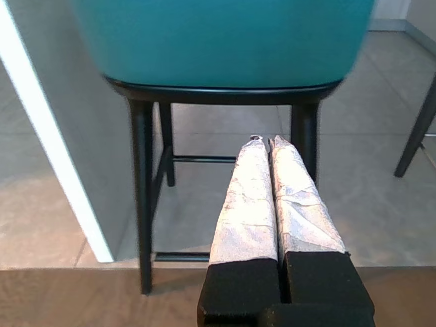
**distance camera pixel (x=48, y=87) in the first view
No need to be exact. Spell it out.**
five hundred fifty-one millimetres

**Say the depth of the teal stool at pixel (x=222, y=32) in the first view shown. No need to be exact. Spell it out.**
three hundred fifty-nine millimetres

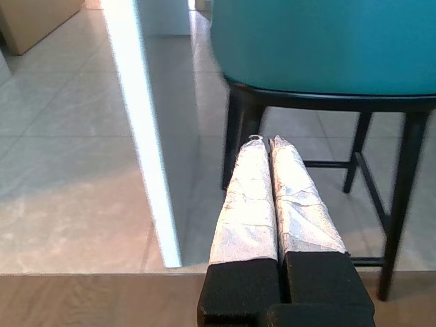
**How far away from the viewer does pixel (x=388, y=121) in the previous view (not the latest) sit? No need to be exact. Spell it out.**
one thousand three hundred twenty millimetres

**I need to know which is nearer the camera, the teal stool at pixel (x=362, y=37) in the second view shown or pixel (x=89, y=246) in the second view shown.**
the teal stool at pixel (x=362, y=37) in the second view shown

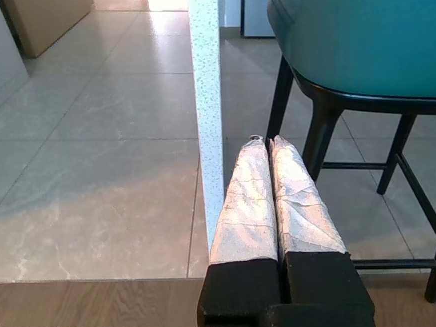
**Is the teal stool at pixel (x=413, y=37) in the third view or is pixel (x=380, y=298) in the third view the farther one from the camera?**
pixel (x=380, y=298) in the third view

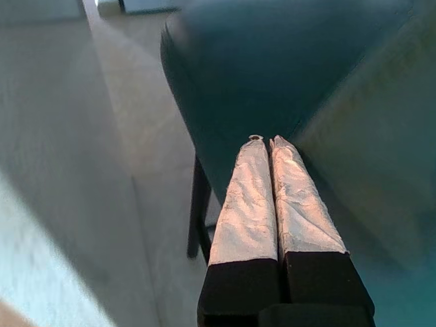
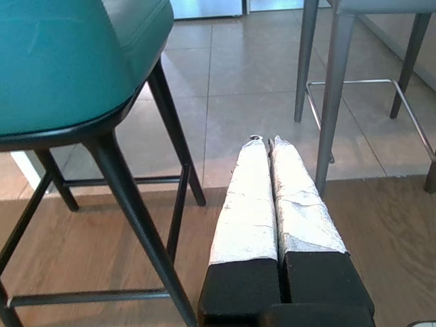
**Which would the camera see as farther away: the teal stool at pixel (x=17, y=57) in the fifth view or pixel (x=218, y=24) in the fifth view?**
pixel (x=218, y=24) in the fifth view

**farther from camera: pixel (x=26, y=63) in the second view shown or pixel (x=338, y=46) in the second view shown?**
pixel (x=26, y=63) in the second view shown

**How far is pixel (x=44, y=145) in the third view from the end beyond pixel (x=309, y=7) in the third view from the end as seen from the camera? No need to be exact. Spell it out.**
eight hundred seventy-three millimetres

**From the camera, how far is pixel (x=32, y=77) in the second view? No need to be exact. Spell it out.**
one thousand seven hundred ten millimetres

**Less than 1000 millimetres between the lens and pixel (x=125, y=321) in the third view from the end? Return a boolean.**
true

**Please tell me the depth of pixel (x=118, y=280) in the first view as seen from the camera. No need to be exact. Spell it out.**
eight hundred fifteen millimetres

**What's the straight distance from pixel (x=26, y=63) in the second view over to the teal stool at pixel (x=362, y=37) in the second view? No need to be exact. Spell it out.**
one thousand nine hundred seventy-one millimetres

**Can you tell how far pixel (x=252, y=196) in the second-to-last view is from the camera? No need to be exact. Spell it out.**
ninety-eight millimetres

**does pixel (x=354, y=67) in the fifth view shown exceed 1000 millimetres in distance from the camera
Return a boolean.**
true

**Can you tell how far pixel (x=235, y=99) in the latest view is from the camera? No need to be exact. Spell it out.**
one thousand four hundred fifty-six millimetres

